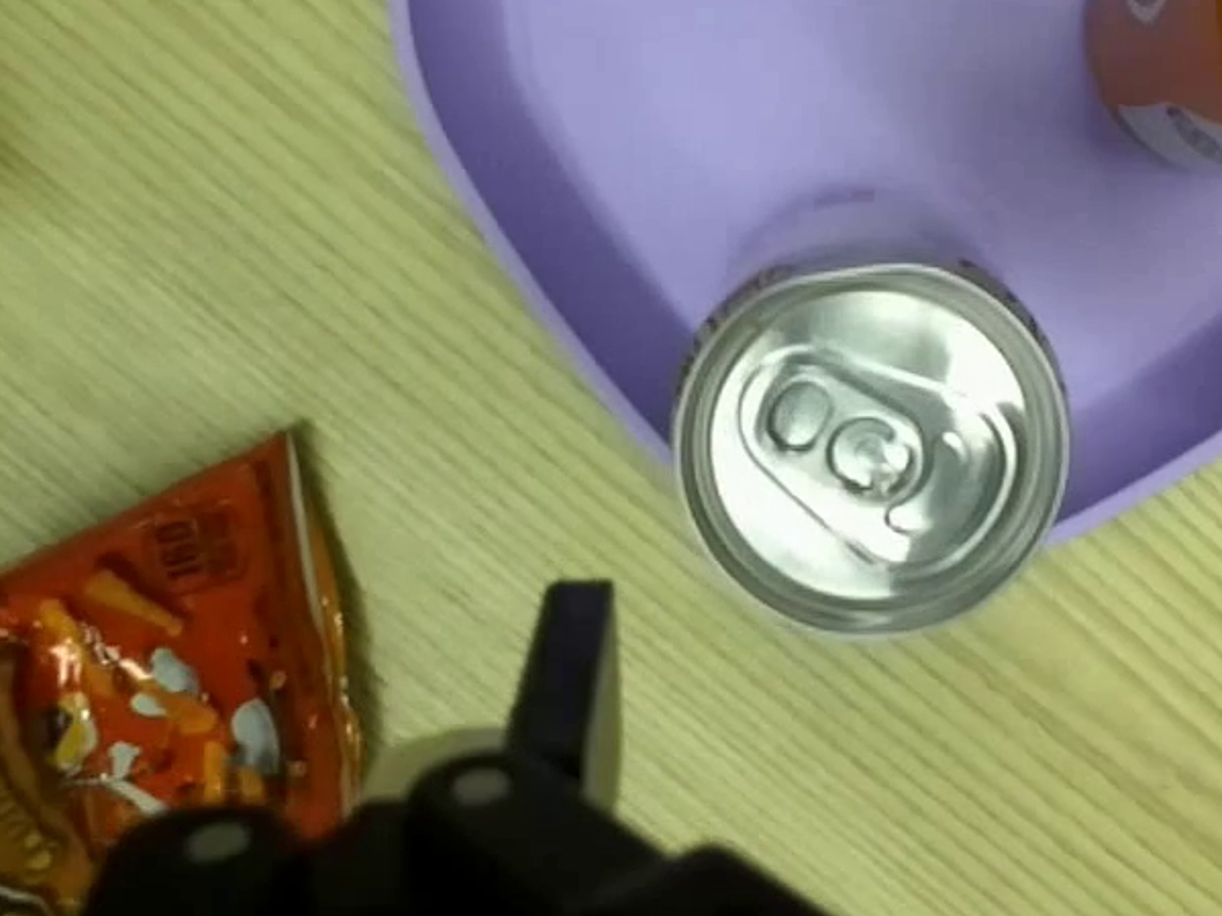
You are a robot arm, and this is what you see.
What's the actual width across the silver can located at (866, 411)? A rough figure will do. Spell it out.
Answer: five centimetres
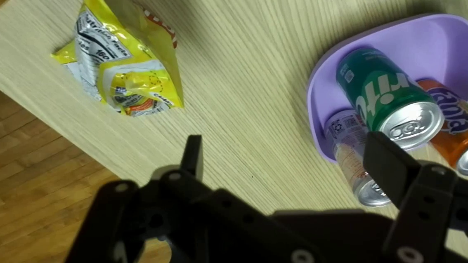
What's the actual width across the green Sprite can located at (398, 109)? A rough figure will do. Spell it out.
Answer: five centimetres
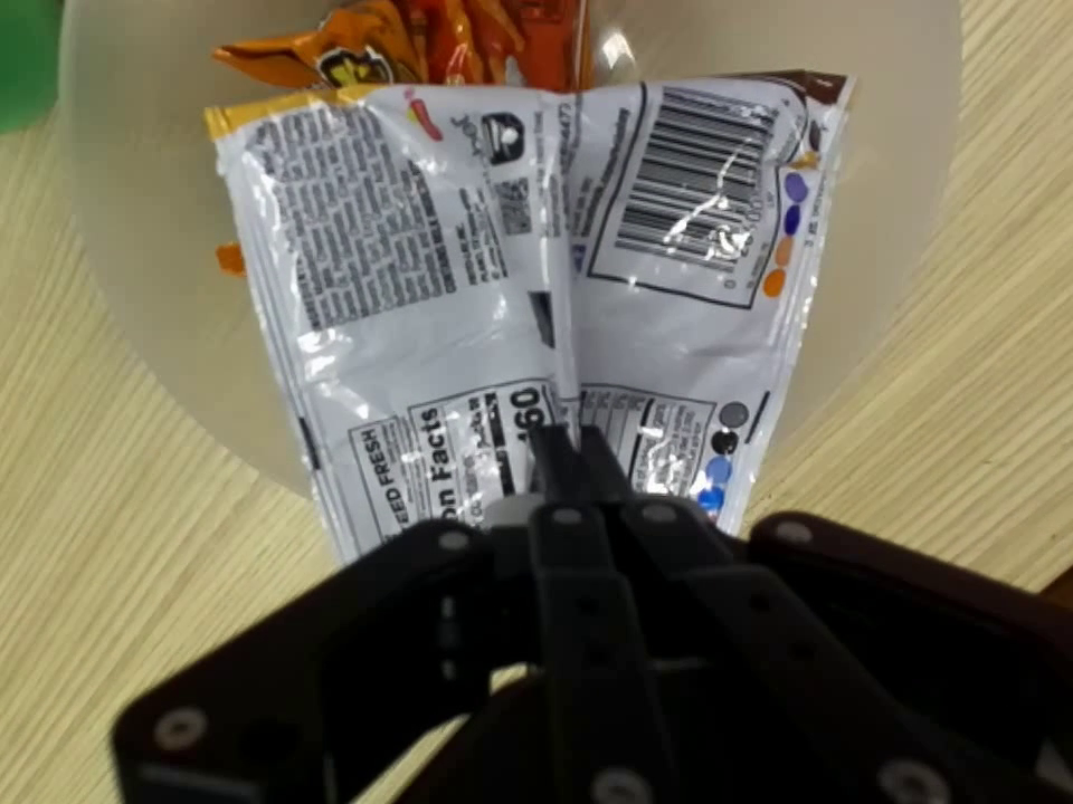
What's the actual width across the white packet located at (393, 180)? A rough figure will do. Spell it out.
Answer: six centimetres
